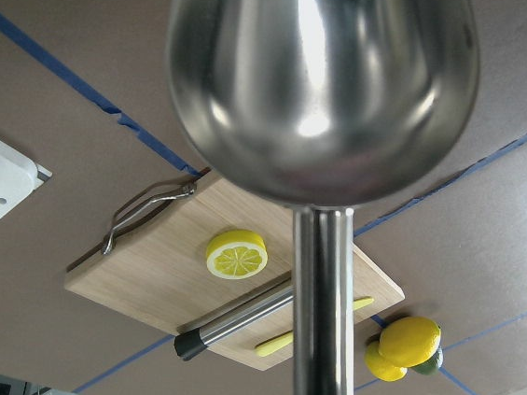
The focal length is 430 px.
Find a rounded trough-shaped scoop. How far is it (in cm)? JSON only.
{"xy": [324, 87], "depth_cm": 8.6}
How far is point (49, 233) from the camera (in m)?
0.395
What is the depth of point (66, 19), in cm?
27.2
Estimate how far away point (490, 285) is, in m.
0.615
